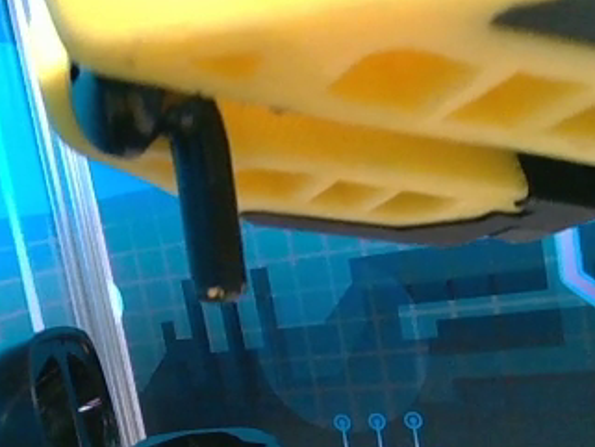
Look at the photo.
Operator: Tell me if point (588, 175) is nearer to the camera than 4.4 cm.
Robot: No.
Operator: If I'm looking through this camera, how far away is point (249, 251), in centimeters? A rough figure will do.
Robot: 76
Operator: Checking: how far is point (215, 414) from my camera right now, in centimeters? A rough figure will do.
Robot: 79
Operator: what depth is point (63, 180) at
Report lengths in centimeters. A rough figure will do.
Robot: 80
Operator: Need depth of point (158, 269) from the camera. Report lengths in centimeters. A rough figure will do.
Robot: 80
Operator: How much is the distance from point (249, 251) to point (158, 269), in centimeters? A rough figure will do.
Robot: 11
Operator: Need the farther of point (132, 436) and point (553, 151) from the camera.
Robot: point (132, 436)
